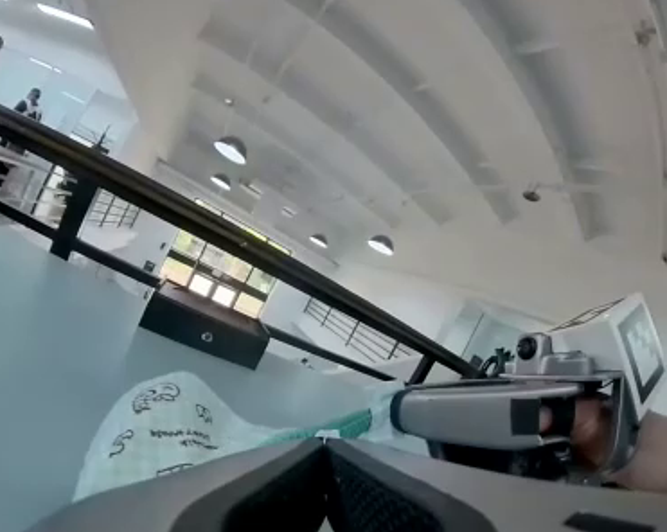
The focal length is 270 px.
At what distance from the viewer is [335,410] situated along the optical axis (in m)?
0.54

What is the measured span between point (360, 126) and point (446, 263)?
297.9 centimetres

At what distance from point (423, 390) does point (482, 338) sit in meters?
6.05

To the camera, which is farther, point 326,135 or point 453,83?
point 326,135

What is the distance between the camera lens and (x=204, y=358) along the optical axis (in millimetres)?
447

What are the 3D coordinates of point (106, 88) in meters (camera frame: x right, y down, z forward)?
(-3.578, -3.029, 3.307)

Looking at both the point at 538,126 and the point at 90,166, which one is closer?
the point at 90,166

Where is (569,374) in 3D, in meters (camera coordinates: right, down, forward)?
(0.147, 0.062, 0.130)

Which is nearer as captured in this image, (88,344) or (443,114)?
(88,344)

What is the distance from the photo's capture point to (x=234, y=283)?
245.24 inches

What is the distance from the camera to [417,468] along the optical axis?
0.07m

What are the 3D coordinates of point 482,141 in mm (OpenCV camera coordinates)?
(1960, -1699, 3297)

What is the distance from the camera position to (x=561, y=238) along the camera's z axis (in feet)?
12.29

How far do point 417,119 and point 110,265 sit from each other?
155.77 inches

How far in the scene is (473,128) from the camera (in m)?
3.21

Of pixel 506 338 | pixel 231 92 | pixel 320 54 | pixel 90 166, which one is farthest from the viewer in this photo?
pixel 506 338

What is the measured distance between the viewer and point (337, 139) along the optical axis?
4528mm

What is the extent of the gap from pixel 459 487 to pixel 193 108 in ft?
20.35

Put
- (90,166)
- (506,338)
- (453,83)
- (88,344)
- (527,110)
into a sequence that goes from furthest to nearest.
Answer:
(506,338) > (453,83) > (527,110) > (90,166) > (88,344)

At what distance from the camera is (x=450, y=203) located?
4.73 meters

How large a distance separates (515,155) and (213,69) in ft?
15.11

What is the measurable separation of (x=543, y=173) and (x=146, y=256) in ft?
25.07

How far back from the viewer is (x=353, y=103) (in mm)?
3776
